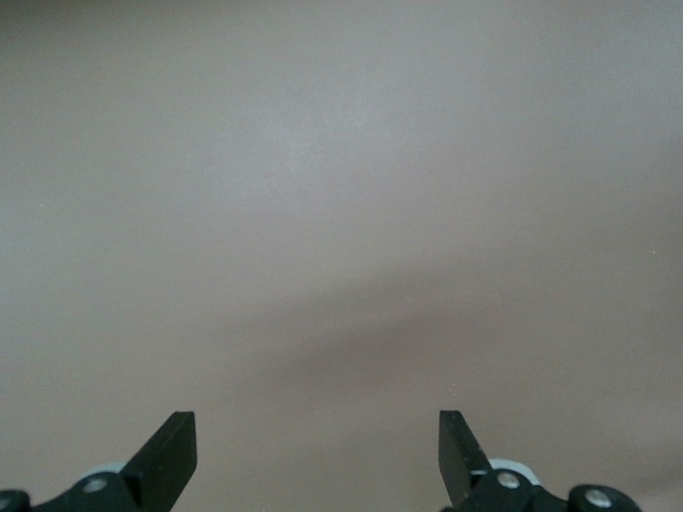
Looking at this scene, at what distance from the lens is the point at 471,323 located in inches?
23.13

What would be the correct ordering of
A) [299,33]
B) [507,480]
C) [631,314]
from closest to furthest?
[507,480]
[299,33]
[631,314]

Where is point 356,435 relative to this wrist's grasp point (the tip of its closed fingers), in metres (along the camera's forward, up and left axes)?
(0.445, -0.197, -0.028)

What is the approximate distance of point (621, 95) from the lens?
544 mm

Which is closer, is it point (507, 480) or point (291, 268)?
point (507, 480)

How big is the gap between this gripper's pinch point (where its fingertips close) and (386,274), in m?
0.42

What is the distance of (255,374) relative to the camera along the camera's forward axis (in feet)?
1.93

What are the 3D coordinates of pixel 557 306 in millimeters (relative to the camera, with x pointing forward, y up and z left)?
(588, -66, -304)

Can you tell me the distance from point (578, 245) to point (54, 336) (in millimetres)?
741

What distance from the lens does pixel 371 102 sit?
1.755 ft

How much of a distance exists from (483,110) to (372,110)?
14.6cm

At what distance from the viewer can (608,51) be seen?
21.06 inches

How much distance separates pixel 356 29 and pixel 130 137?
0.32 meters

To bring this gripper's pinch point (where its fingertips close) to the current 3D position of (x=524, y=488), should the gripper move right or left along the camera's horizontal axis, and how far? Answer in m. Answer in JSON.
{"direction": "right", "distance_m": 0.054}

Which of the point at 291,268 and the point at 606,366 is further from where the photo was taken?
the point at 606,366

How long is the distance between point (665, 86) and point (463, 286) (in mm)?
373

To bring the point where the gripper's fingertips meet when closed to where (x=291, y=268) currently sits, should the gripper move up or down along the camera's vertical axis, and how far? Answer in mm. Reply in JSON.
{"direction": "up", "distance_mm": 52}

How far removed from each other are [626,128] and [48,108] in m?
0.76

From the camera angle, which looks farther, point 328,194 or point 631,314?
point 631,314

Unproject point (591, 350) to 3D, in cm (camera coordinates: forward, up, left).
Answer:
(60.0, -13.1, -36.1)

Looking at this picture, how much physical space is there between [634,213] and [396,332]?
370 millimetres

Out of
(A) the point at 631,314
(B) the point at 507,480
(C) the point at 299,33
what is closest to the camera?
(B) the point at 507,480

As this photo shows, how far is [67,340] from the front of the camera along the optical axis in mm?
571

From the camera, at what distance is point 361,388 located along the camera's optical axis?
598 millimetres

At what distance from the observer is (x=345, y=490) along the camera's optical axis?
0.62 m

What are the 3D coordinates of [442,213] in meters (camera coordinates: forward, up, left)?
(0.561, 0.064, -0.132)

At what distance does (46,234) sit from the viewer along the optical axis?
1.794 feet
